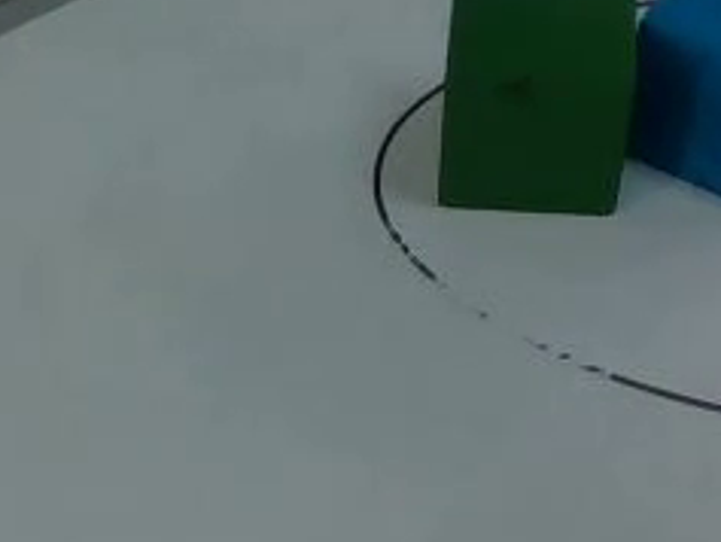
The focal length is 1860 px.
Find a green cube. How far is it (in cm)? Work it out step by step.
Position in the image: (539, 38)
Endpoints: (447, 85), (629, 96)
Size in pixels = √((629 - 447)² + (96 - 85)²) = 182 px
Physical size ≈ 4.8 cm
Depth = focal length × physical size / size in pixels = 1860 × 4.8 / 182 = 49.1 cm
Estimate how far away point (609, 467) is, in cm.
47.5
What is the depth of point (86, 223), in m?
0.547
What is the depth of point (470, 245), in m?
0.530
